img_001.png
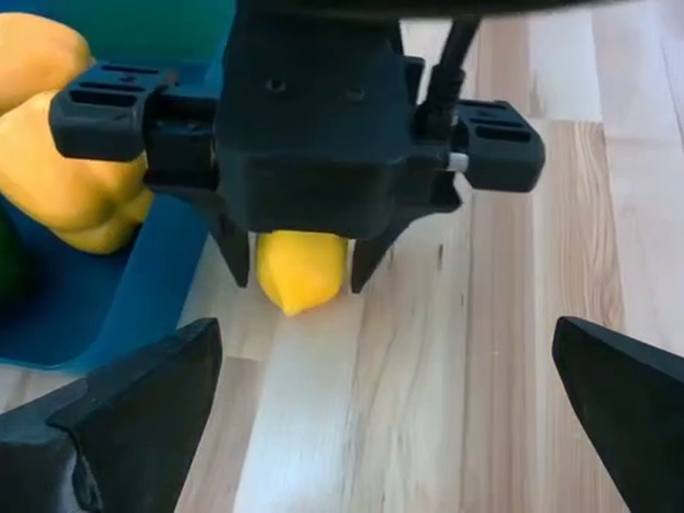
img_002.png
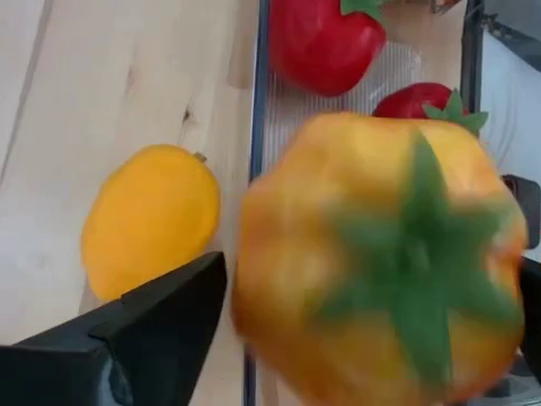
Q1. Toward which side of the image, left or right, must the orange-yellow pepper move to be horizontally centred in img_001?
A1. right

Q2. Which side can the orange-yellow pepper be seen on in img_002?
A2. right

